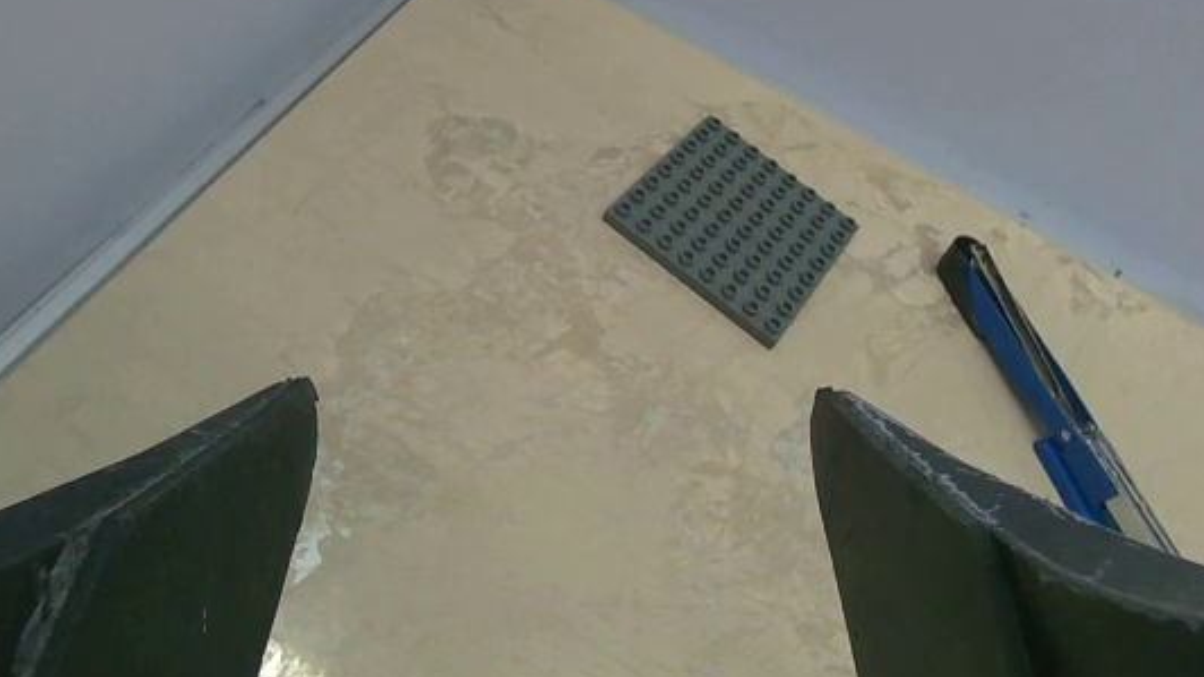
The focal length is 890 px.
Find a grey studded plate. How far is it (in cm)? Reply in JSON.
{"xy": [716, 211], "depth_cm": 55.8}
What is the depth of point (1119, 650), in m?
0.062
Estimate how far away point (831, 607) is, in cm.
43.7
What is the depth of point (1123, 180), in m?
0.637
